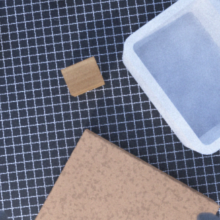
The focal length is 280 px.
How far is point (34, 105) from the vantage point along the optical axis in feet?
0.943

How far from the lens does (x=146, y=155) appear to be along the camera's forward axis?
11.22 inches

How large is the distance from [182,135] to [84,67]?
0.111 metres

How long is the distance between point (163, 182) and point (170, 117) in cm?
6.4

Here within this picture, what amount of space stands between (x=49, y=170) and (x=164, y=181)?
116mm

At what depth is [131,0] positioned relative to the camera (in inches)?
11.33

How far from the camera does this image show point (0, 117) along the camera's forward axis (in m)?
0.288

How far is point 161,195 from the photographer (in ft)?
0.861

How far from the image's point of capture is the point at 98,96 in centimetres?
28.7

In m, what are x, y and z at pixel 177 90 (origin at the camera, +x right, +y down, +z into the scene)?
(0.069, -0.020, 0.283)

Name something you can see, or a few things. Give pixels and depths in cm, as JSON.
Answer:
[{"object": "box", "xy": [118, 193], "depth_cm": 26.3}, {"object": "block", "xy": [82, 77], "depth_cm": 26.0}, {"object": "tray", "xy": [201, 71], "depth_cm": 28.3}]

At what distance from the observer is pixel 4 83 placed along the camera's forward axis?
0.288 m

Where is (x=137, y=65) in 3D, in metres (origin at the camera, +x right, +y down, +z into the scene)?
(0.024, -0.040, 0.242)

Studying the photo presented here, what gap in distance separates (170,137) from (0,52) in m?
0.200

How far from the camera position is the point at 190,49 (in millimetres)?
283
